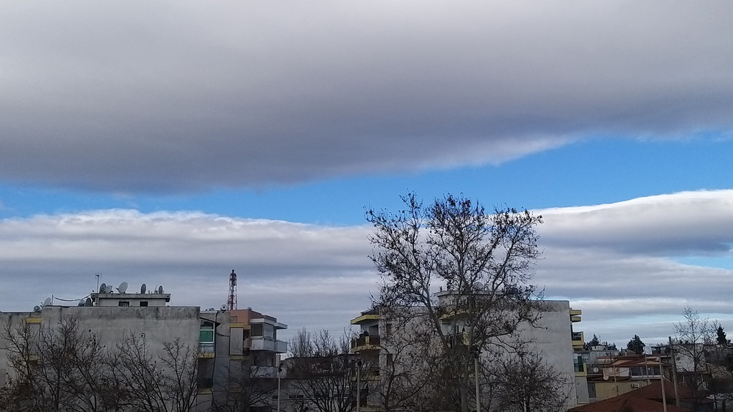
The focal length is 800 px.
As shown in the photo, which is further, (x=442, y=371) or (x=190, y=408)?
(x=190, y=408)

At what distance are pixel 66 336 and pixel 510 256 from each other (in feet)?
92.6

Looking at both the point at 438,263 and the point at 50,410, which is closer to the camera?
the point at 438,263

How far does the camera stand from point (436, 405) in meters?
40.3

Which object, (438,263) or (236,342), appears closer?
(438,263)

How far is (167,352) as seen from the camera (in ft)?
199

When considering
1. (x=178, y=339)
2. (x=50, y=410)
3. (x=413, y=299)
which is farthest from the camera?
(x=178, y=339)

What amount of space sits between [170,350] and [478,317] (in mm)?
31510

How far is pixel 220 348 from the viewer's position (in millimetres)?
67776

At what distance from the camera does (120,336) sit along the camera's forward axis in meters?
60.9

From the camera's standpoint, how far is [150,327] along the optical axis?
6092 centimetres

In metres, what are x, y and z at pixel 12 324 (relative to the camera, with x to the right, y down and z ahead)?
(-27.51, 9.24, 63.49)

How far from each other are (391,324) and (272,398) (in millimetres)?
30389

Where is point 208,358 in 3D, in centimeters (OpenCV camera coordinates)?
(-1209, 1167, 6210)

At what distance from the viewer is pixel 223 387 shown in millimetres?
63976

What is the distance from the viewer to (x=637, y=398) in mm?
47268

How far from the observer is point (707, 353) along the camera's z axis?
240ft

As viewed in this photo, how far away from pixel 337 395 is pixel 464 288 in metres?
28.6

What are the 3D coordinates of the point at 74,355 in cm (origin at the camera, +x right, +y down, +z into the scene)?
(-1623, 832, 4532)

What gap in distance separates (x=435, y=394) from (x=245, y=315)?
131 ft

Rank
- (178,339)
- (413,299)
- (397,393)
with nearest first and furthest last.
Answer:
(413,299)
(397,393)
(178,339)

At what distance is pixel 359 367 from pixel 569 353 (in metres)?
26.7

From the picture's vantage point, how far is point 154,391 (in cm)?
5389
